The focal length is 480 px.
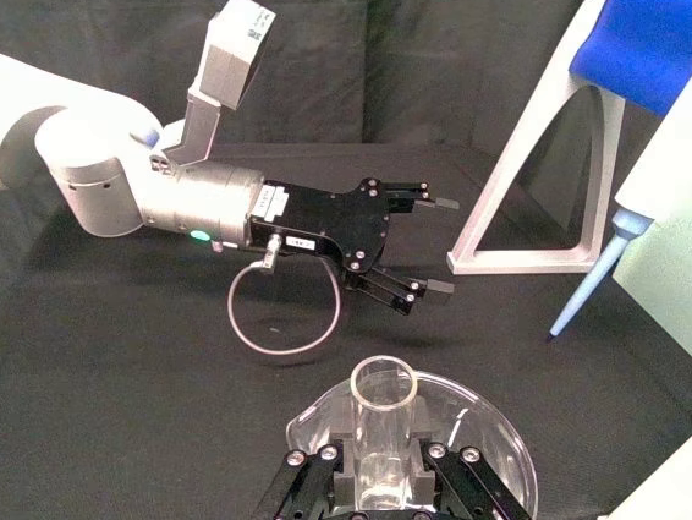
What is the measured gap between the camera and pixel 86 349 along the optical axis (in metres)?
0.38

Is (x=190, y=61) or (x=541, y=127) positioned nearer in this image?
(x=541, y=127)

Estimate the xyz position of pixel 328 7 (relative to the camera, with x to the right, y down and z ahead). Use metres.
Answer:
(-0.024, -0.345, 0.654)

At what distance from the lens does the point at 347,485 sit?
0.13m

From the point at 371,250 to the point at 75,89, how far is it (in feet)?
0.85

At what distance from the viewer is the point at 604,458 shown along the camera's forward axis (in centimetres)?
33.5

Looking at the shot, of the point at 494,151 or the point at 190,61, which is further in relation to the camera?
the point at 494,151

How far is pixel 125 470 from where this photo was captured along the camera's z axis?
0.30 metres

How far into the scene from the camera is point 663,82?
300mm

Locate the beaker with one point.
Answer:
(489, 447)

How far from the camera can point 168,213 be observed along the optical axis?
1.102ft

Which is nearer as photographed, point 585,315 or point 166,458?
point 166,458

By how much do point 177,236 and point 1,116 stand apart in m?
0.21

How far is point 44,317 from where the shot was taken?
1.323 feet

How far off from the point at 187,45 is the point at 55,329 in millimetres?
451

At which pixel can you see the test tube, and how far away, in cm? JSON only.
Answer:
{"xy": [385, 422], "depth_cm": 13.8}

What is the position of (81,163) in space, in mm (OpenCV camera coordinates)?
(-174, -63, 312)

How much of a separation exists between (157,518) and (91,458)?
0.210ft

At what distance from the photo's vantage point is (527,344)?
423 millimetres
